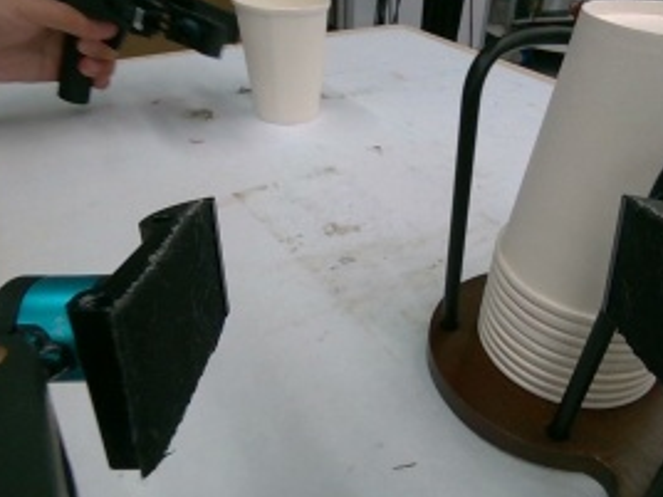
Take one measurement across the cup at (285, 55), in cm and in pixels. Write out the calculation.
Real span ≈ 5.9 cm
Endpoints: (246, 55), (322, 55)
Apparent span = 322 - 246 = 76 px
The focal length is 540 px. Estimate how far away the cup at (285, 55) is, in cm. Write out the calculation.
Distance = focal length × real span / apparent span = 540 × 5.9 / 76 = 41.9 cm
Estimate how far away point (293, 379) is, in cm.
22.3
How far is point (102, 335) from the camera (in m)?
0.067
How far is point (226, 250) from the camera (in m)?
0.295
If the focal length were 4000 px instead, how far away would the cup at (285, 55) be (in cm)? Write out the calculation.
Distance = focal length × real span / apparent span = 4000 × 5.9 / 76 = 310.5 cm
